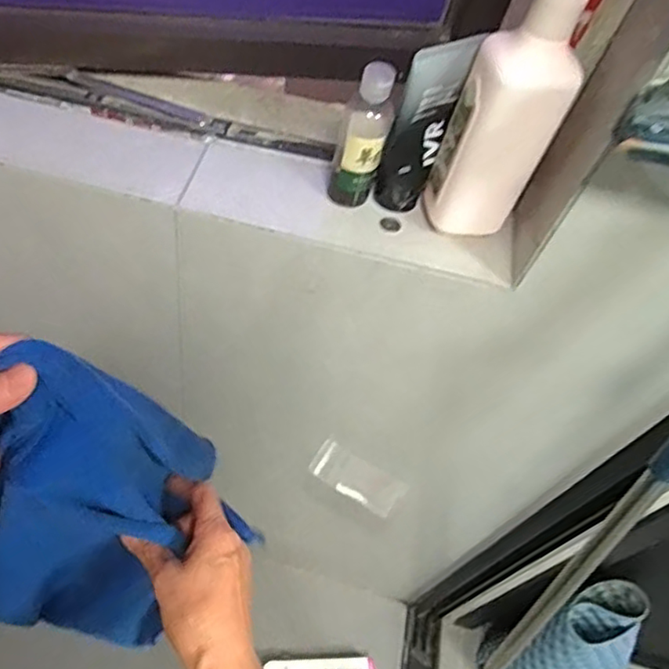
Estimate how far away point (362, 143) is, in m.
0.485
